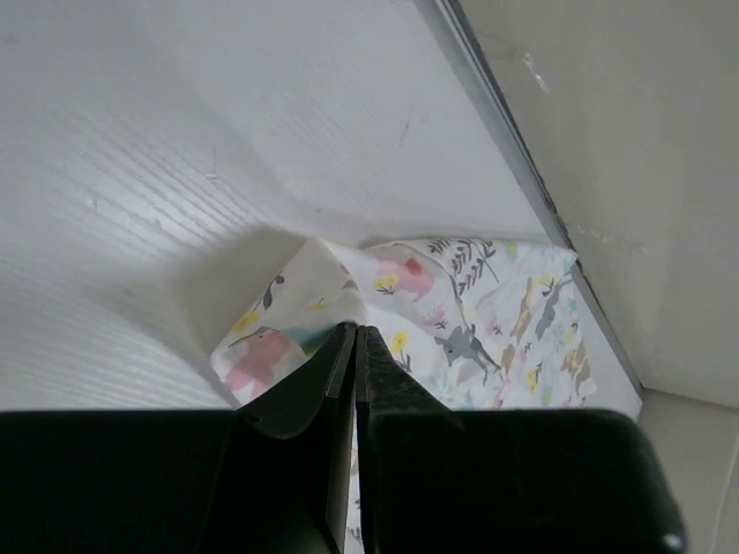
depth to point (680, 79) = 29 cm
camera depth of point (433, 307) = 33 cm
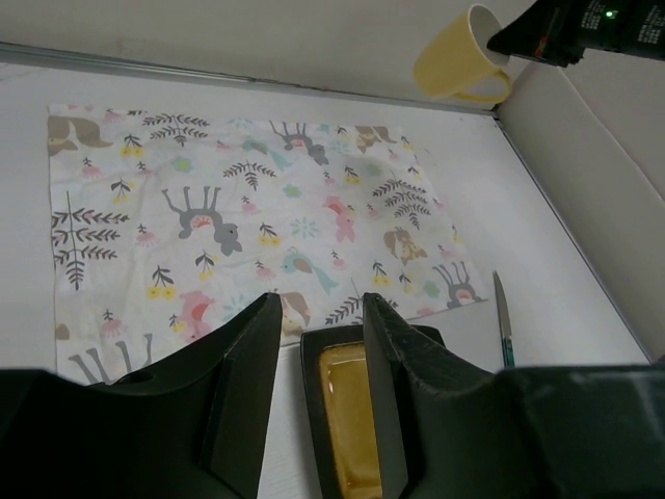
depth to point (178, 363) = 8 cm
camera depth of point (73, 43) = 54 cm
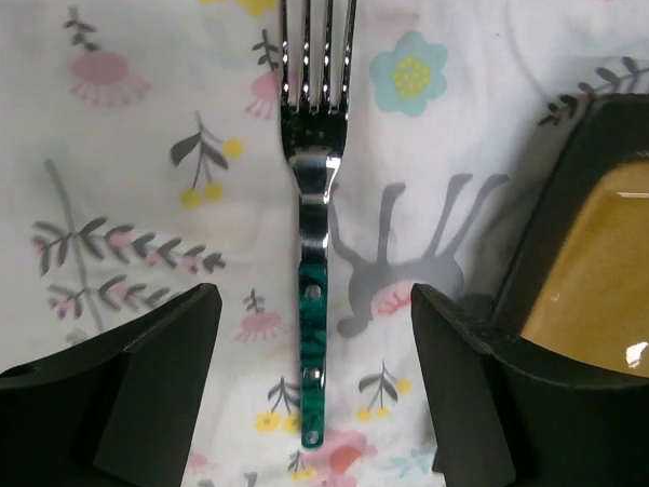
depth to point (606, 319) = 20 cm
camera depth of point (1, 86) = 14 cm
